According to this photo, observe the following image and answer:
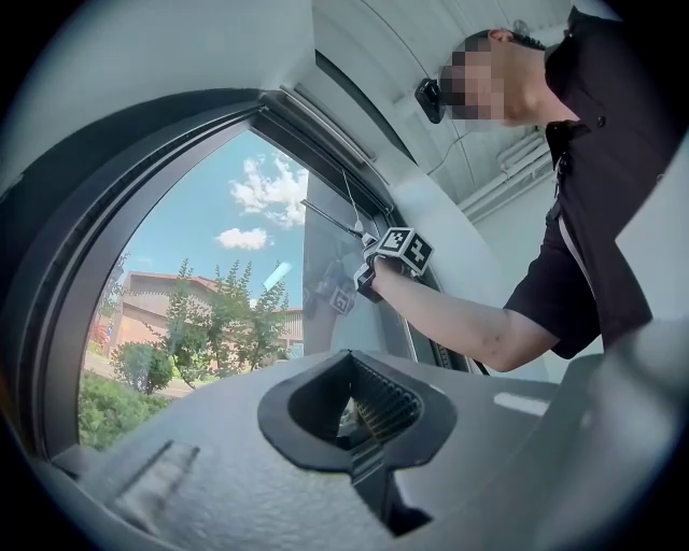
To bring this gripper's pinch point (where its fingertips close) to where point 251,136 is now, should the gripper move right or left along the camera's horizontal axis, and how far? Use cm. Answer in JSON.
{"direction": "left", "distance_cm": 32.0}

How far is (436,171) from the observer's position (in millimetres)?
1546

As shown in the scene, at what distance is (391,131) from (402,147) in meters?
0.180

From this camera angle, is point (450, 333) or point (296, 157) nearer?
point (450, 333)

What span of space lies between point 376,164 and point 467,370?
132.1 cm

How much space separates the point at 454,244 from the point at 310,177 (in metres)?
0.596

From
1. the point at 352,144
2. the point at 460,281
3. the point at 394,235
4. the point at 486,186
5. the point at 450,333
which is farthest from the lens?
the point at 486,186

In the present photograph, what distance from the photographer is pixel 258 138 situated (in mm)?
412

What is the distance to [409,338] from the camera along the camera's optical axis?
18.98 inches

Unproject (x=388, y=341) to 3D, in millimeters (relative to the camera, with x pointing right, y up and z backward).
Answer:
(140, -247, -531)

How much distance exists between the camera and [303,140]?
430 mm

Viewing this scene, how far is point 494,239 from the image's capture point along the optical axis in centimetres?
160.6

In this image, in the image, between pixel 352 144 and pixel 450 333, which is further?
pixel 352 144

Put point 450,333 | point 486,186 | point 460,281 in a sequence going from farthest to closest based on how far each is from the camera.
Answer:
point 486,186, point 460,281, point 450,333

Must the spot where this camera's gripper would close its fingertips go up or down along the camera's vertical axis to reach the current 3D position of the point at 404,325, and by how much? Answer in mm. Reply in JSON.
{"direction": "down", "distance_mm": 129}

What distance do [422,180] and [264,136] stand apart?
29.33 inches

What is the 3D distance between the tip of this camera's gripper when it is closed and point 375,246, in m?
0.250

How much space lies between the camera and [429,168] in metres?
1.354

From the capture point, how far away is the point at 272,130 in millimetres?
395

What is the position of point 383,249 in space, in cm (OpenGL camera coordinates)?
(7.0, 4.3, -31.0)

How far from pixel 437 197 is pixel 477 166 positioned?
1773 mm

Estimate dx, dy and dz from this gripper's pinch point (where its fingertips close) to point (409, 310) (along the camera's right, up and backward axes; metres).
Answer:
(0.099, -0.015, -0.157)

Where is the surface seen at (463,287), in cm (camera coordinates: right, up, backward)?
(39.3, -5.7, -48.4)

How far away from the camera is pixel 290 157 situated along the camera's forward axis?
1.630ft

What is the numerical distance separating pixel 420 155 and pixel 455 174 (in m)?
0.780

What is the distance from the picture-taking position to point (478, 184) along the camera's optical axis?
5.675 feet

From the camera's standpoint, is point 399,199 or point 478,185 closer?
point 399,199
